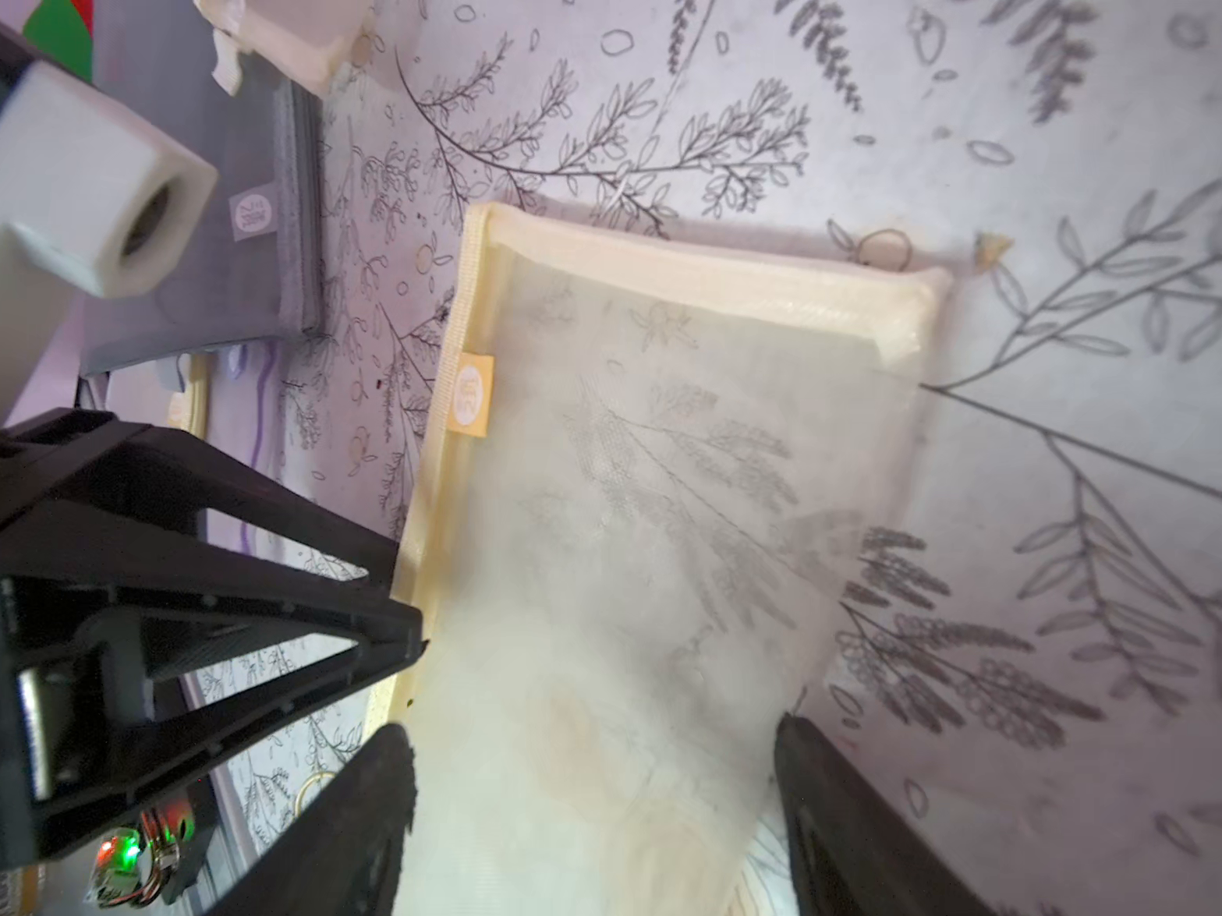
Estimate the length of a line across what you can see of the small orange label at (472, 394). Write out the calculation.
Physical span ~ 2.2 cm
Opposite edges: (465, 434), (480, 355)
Apparent span = sqrt((480 - 465)**2 + (434 - 355)**2) = 80 px
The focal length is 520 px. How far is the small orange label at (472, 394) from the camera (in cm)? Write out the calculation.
Distance = focal length * physical span / apparent span = 520 * 2.2 / 80 = 14.3 cm
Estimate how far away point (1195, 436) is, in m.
0.07
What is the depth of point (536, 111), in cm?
14.2
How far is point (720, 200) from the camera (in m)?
0.11
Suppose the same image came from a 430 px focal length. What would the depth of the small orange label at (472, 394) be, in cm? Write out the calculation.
Distance = focal length * physical span / apparent span = 430 * 2.2 / 80 = 11.8 cm
